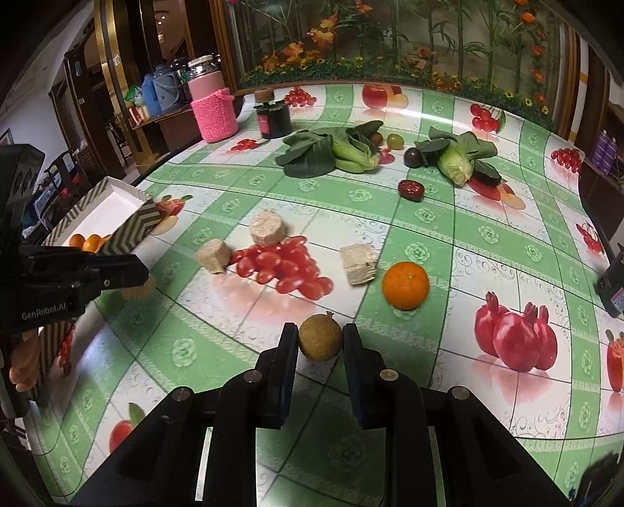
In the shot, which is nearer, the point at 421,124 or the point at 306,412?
the point at 306,412

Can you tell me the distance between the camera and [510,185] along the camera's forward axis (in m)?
0.244

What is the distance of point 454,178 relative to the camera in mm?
227

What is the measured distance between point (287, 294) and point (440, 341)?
0.109 m

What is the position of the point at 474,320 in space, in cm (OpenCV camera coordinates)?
(10.9, 3.6, 14.0)

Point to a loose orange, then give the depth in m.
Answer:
(406,286), 0.138 m

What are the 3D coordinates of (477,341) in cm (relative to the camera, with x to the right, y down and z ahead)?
(10.6, 4.9, 13.0)

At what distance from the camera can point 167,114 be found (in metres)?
1.081

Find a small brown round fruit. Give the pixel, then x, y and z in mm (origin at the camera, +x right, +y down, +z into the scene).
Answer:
(321, 337), at (1, 32, 109)

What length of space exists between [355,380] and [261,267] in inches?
4.95

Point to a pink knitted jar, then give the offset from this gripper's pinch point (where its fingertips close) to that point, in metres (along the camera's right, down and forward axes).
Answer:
(213, 105), offset (-0.195, -0.338, 0.209)

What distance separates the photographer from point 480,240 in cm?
18.4

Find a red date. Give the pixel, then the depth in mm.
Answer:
(410, 190), 212 mm

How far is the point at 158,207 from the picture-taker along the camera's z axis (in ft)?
0.878

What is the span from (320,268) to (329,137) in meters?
0.161

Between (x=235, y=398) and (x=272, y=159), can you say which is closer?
(x=235, y=398)

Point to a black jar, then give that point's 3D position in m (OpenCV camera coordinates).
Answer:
(273, 117), at (-0.073, -0.247, 0.333)

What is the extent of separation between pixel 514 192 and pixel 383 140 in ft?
0.678

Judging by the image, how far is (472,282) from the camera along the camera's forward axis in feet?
0.521

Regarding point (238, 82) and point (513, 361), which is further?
point (238, 82)

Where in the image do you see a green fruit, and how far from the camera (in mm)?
(395,141), 293 mm

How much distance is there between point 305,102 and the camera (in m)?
0.424

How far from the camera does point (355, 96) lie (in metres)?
0.377
